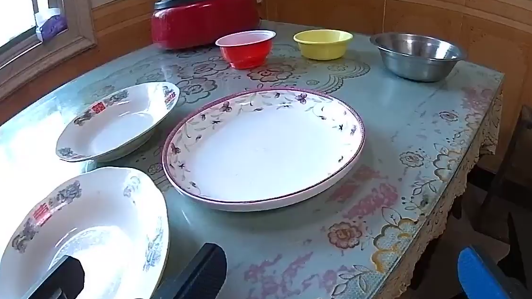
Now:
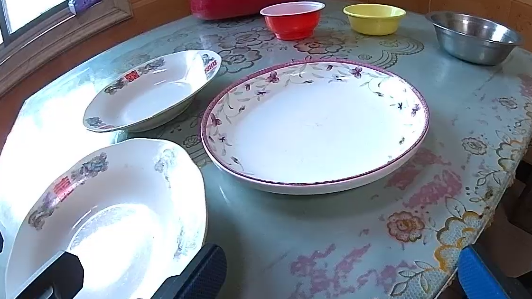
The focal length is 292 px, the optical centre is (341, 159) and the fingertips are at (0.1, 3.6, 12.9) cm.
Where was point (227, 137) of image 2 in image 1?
[185, 164]
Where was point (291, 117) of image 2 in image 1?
[242, 143]
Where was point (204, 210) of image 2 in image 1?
[167, 229]
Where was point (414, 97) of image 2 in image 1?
[353, 119]
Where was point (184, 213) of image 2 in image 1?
[150, 232]
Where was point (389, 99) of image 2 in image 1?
[331, 121]
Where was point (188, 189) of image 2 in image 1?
[153, 211]
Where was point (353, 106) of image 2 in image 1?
[297, 129]
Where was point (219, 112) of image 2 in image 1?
[179, 141]
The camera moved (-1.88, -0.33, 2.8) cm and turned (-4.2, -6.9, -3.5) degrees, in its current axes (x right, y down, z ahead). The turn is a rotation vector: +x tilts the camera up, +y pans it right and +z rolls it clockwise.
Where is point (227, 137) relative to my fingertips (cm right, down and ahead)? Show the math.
In image 1: (185, 164)
Lens distortion: too large to triangulate
Estimated depth: about 25.6 cm
Right of the camera: about -10.7 cm
Down from the camera: about -2.0 cm
From the fingertips = (right, down, depth) - fingertips = (-10.7, -2.0, 25.6) - (0.1, 3.6, 12.9) = (-10.8, -5.6, 12.7) cm
Between the fingers? no
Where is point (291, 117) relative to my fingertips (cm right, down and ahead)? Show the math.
In image 1: (242, 143)
Lens distortion: too large to triangulate
Estimated depth: about 28.7 cm
Right of the camera = (x - centre x) * depth / focal length = (291 - 341) * 28.7 / 292 = -4.9 cm
Down from the camera = (y - centre y) * depth / focal length = (117 - 159) * 28.7 / 292 = -4.1 cm
From the fingertips = (right, down, depth) - fingertips = (-4.9, -4.1, 28.7) - (0.1, 3.6, 12.9) = (-5.0, -7.7, 15.8) cm
Between the fingers? no
